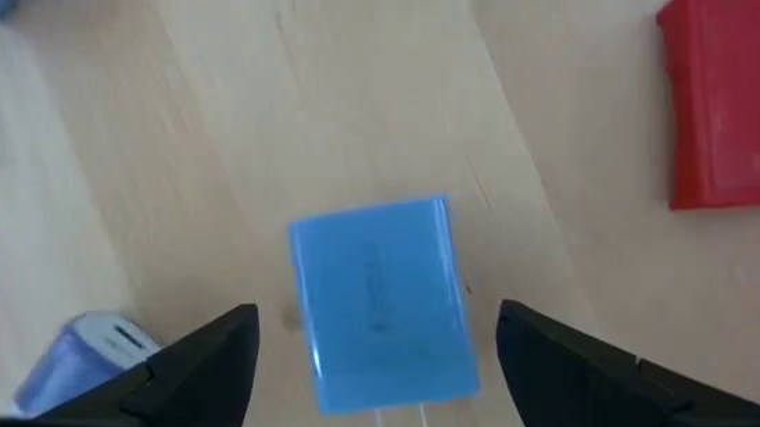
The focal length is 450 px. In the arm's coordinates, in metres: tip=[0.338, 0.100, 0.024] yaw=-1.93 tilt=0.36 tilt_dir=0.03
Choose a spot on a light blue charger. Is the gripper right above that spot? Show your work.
Light blue charger: at (382, 301)
Spot straight below the gripper: (384, 320)
Gap right in the picture ≈ -0.001 m
Gap up in the picture ≈ 0.005 m
Picture right, in the arm's axes = (cos(yaw), sin(yaw)) = (cos(-1.93), sin(-1.93)) = (-0.352, -0.936)
Picture up, in the arm's axes = (-sin(yaw), cos(yaw)) = (0.936, -0.352)
Move = gap right × picture right + gap up × picture up = -0.001 × (-0.352, -0.936) + 0.005 × (0.936, -0.352) = (0.005, -0.001) m
Target = tip + move = (0.338, 0.100) + (0.005, -0.001) = (0.343, 0.099) m
Length of the move = √(0.005² + (-0.001)²) = 0.005 m
Lined up (within 0.02 m)? 0.005 < 0.02, so yes
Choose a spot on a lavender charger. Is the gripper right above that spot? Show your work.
Lavender charger: at (79, 363)
Spot straight below the gripper: (384, 320)
Gap right in the picture ≈ -0.083 m
Gap up in the picture ≈ -0.014 m
Picture right, in the arm's axes = (cos(yaw), sin(yaw)) = (cos(-1.93), sin(-1.93)) = (-0.352, -0.936)
Picture up, in the arm's axes = (-sin(yaw), cos(yaw)) = (0.936, -0.352)
Move = gap right × picture right + gap up × picture up = -0.083 × (-0.352, -0.936) + (-0.014) × (0.936, -0.352) = (0.016, 0.083) m
Target = tip + move = (0.338, 0.100) + (0.016, 0.083) = (0.354, 0.183) m
Length of the move = √(0.016² + 0.083²) = 0.085 m
Lined up (within 0.02 m)? 0.085 ≥ 0.02, so no
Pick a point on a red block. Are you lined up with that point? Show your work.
Red block: at (727, 118)
Spot straight below the gripper: (384, 320)
Gap right in the picture ≈ 0.091 m
Gap up in the picture ≈ 0.053 m
Picture right, in the arm's axes = (cos(yaw), sin(yaw)) = (cos(-1.93), sin(-1.93)) = (-0.352, -0.936)
Picture up, in the arm's axes = (-sin(yaw), cos(yaw)) = (0.936, -0.352)
Move = gap right × picture right + gap up × picture up = 0.091 × (-0.352, -0.936) + 0.053 × (0.936, -0.352) = (0.018, -0.104) m
Target = tip + move = (0.338, 0.100) + (0.018, -0.104) = (0.356, -0.004) m
Length of the move = √(0.018² + (-0.104)²) = 0.106 m
Lined up (within 0.02 m)? 0.106 ≥ 0.02, so no
